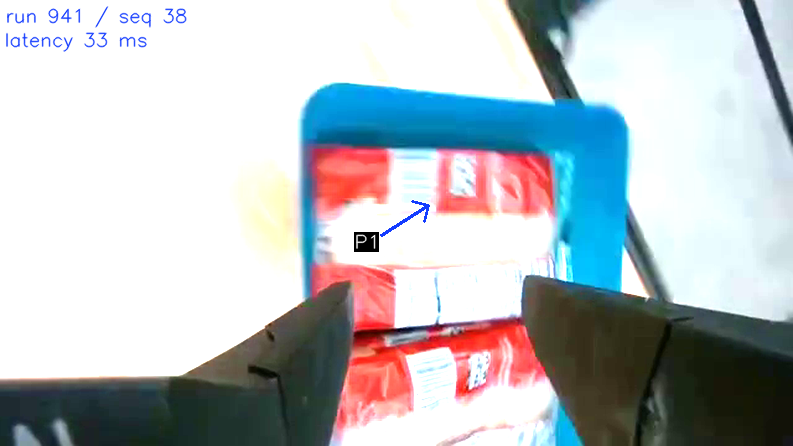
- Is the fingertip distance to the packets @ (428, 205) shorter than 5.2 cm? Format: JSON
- {"value": false}
